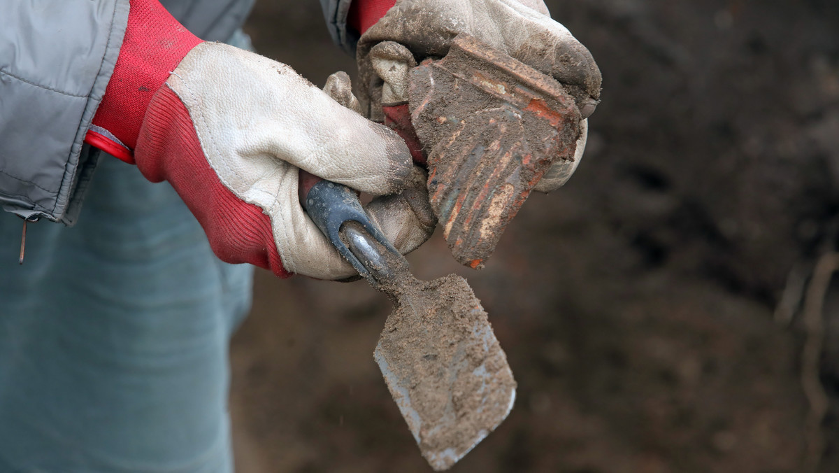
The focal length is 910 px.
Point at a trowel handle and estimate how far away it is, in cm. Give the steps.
Location: (335, 226)
Edges: (300, 170), (389, 278)
Size in the image = sqrt((389 - 300)**2 + (278 - 170)**2) = 140 px
True size ~ 6.6 cm
Distance from the camera = focal length * true size / size in the image = 910 * 6.6 / 140 = 42.9 cm
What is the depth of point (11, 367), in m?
0.603
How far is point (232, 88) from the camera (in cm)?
42.9
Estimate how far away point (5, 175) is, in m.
0.425
